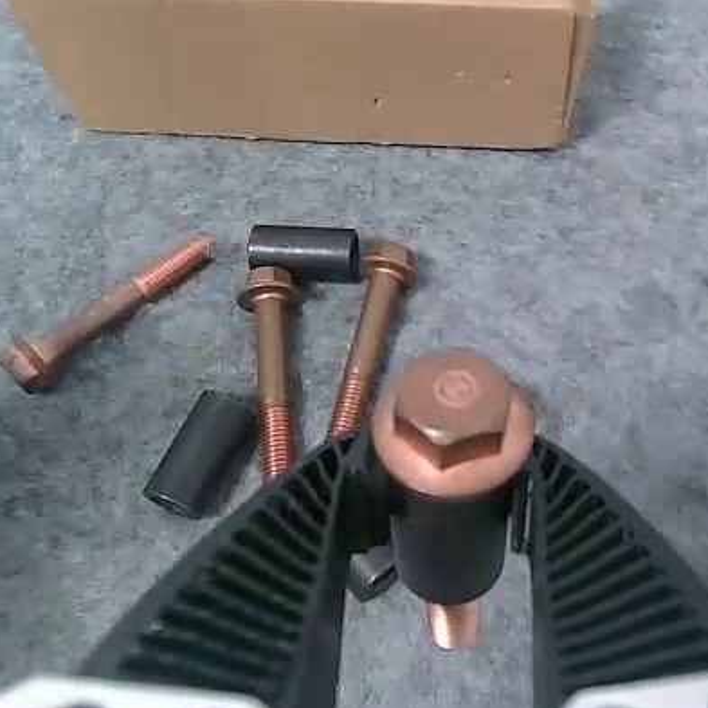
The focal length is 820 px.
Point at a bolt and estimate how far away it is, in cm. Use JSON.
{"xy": [33, 363], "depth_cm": 24.6}
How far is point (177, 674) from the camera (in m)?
0.080
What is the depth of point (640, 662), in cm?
8.3
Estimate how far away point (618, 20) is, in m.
0.348
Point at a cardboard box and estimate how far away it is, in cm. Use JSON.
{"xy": [325, 4], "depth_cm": 25.4}
